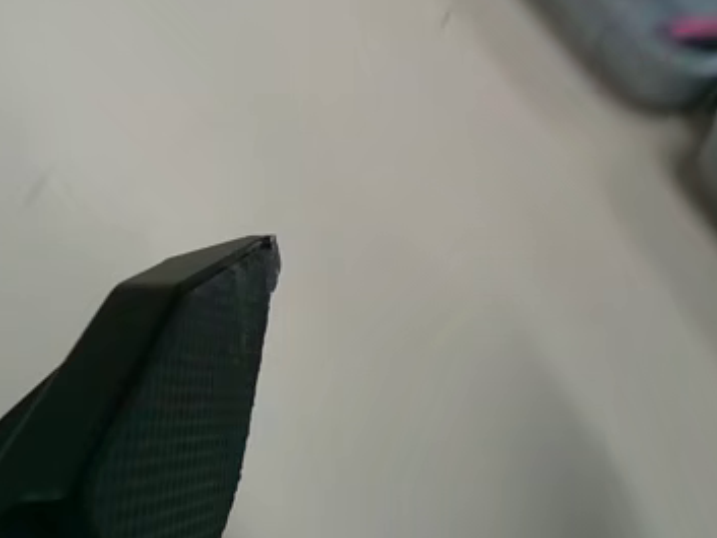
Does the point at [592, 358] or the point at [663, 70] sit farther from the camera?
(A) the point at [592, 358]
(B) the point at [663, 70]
B
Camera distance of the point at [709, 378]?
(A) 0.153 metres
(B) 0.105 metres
A
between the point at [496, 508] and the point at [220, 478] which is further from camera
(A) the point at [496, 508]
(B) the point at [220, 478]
A
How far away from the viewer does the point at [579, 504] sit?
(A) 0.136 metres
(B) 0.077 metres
A
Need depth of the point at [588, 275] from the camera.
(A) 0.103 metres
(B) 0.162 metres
B
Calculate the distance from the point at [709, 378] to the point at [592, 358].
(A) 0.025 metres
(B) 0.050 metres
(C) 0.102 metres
A
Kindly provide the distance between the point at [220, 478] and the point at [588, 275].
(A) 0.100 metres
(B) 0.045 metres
A
